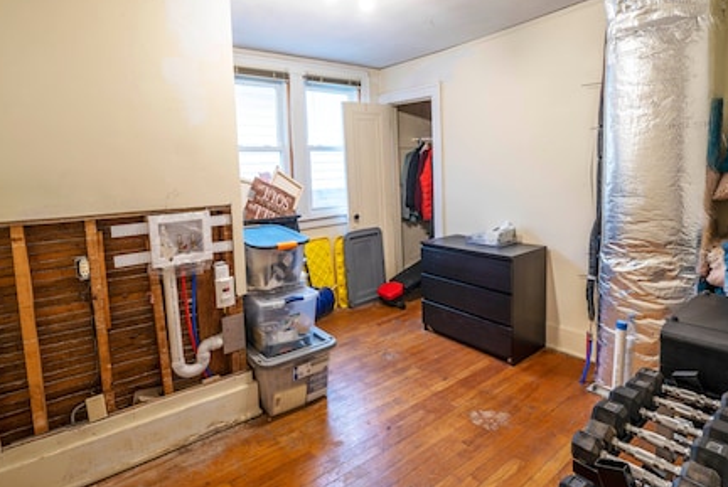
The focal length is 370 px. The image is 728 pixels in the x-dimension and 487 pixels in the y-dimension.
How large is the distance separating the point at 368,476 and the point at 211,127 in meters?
1.86

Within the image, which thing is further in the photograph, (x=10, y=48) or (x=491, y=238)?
(x=491, y=238)

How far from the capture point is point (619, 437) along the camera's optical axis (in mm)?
1005

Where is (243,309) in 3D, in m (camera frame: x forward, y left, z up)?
(2.14, 0.71, -0.36)

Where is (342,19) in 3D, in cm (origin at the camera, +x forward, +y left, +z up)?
(252, 17, 165)

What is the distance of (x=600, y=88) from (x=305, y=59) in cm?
245

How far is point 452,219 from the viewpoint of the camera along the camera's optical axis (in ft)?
11.9

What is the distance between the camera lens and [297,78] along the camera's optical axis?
341 cm

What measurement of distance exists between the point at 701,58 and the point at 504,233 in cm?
151

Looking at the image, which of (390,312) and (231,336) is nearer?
(231,336)

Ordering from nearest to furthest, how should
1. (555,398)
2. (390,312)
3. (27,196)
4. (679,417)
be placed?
1. (679,417)
2. (27,196)
3. (555,398)
4. (390,312)

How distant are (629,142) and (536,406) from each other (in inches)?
60.9

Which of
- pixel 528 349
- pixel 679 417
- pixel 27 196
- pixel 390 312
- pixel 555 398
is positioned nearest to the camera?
pixel 679 417

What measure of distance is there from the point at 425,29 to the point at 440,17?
0.24 metres

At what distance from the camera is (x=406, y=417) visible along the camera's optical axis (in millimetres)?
2241

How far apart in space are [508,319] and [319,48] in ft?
8.87

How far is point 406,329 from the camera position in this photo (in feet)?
11.1

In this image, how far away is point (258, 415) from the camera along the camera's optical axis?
87.1 inches

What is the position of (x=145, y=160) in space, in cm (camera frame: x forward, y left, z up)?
(169, 109, 42)

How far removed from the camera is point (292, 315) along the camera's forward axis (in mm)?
2274

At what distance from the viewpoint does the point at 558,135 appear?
2767 mm

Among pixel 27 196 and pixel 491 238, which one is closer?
pixel 27 196

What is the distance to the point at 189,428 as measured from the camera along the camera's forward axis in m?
1.97
